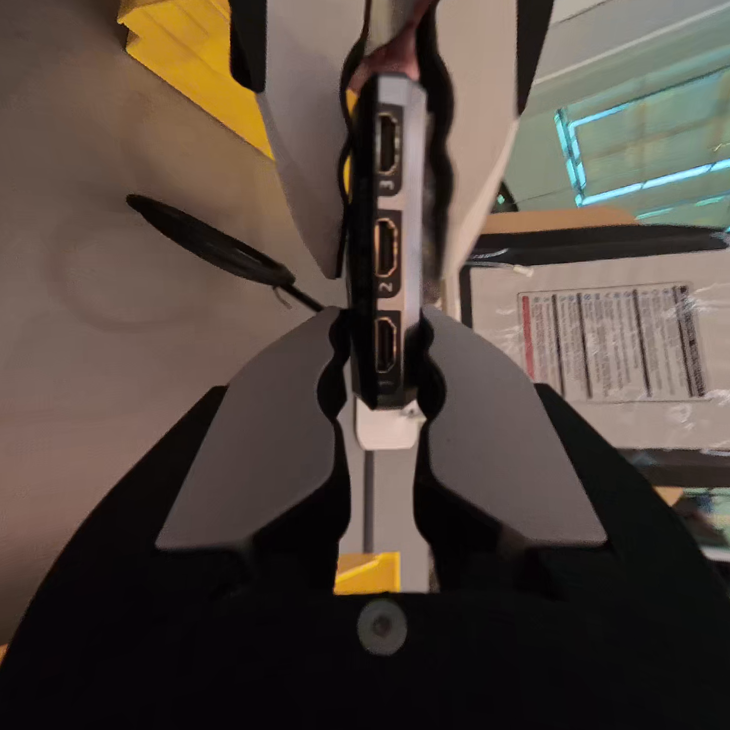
need distance pixel (7,261) to pixel (134,490)
Use inches.
10.3
which is deeper pixel (496,30) or pixel (479,432)
pixel (496,30)
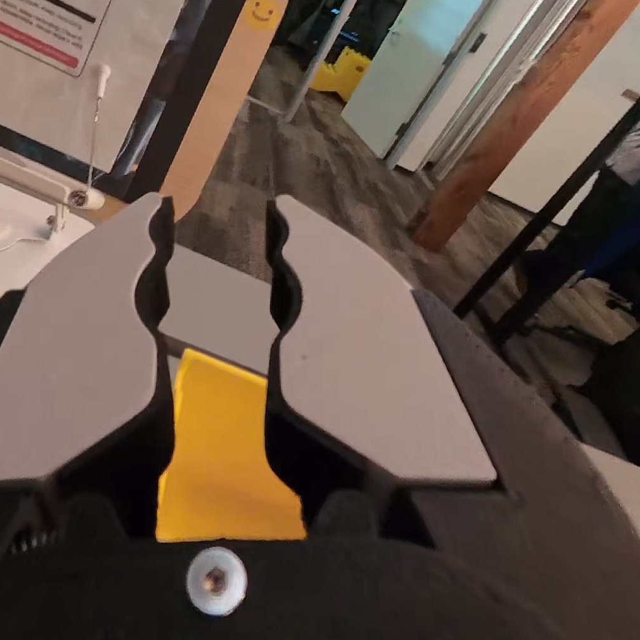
need distance pixel (505,552) to pixel (353,317)
Use inches.
1.5
which is deeper pixel (353,317) or pixel (216,444)
pixel (216,444)
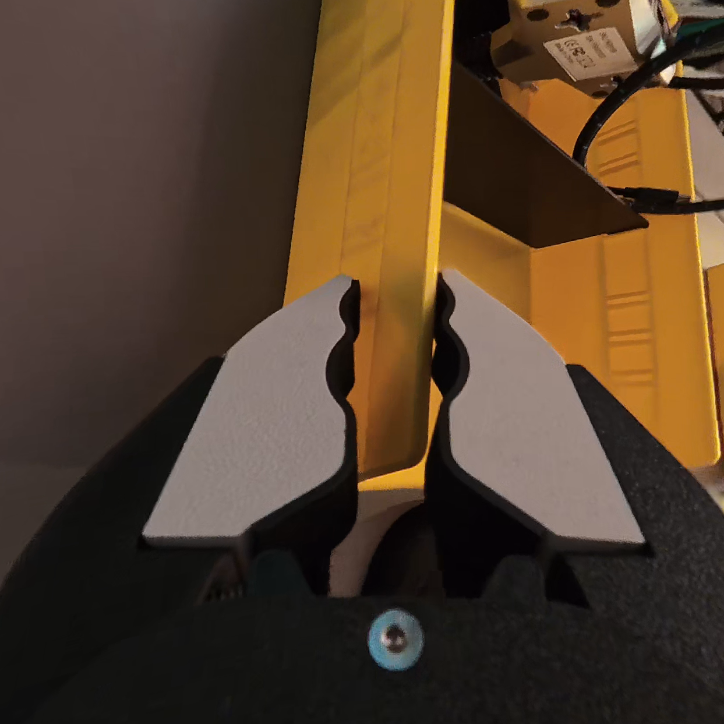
need distance pixel (504,313) to pixel (544,100)
Use inches.
10.8
which is deeper pixel (504,313) or pixel (241,587)
pixel (504,313)
